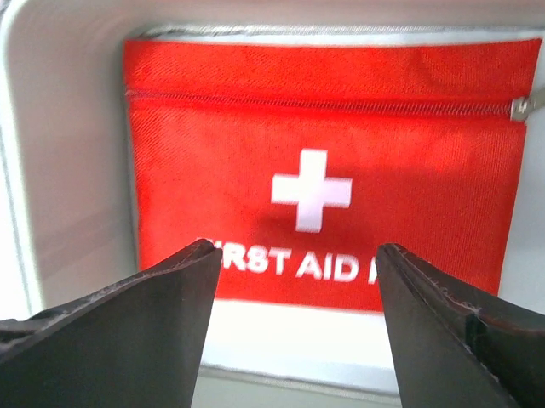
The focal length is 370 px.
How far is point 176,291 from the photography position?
10.2 cm

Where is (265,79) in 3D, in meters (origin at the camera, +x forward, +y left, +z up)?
(0.164, 0.003, 0.056)

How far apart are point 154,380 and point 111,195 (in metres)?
0.128

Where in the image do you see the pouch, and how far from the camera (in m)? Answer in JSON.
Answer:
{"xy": [327, 127], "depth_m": 0.161}

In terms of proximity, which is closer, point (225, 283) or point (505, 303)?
point (505, 303)

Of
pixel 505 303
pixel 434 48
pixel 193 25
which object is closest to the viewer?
pixel 505 303

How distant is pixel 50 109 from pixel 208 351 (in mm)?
168

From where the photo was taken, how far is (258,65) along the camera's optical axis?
16.4 cm

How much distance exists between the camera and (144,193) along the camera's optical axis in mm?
193

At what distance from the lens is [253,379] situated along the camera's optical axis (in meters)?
0.236

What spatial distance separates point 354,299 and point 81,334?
14.2cm

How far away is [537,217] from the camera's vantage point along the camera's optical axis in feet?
0.559

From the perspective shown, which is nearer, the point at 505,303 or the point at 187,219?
the point at 505,303

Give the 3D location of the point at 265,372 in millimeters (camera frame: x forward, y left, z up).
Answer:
(236, 4, -108)

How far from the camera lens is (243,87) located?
16.6 cm

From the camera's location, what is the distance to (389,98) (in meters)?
0.153

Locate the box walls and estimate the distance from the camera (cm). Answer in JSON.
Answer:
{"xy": [20, 171], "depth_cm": 14.7}

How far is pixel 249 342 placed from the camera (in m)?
0.232

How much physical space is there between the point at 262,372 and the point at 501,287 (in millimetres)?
152
